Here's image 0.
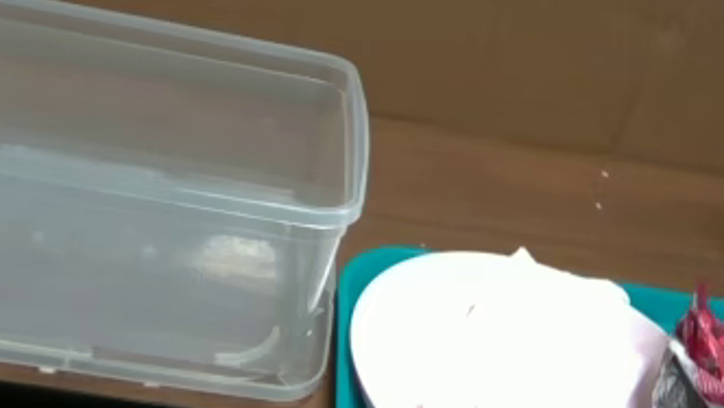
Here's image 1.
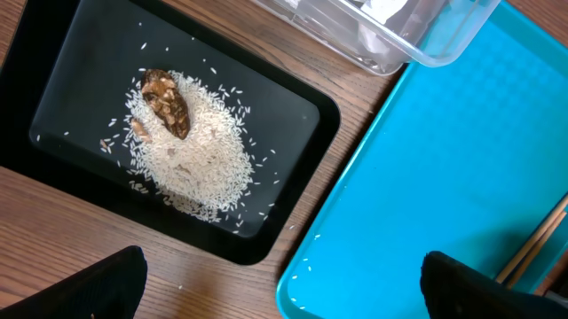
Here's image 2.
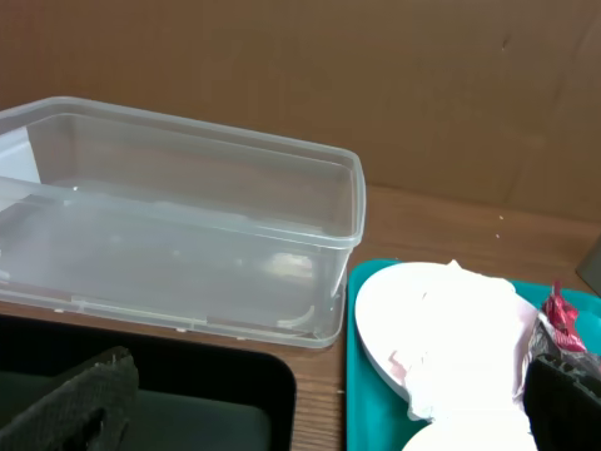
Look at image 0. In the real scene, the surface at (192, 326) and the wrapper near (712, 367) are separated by 24.3 centimetres, point to point.
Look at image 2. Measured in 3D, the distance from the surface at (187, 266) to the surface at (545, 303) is 30.4 centimetres.
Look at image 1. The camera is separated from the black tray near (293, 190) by 30.9 centimetres.
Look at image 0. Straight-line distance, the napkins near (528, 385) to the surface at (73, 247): 22.8 centimetres.
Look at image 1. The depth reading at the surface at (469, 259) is 36.0 centimetres.
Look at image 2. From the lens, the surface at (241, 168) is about 43.4 centimetres away.
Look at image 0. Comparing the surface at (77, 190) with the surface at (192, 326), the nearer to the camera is the surface at (77, 190).
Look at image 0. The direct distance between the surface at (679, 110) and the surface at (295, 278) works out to 48.5 centimetres.
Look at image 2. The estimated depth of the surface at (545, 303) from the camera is 34.3 centimetres.
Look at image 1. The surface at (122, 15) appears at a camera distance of 26.0 centimetres.
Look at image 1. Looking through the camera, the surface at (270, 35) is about 28.0 centimetres away.
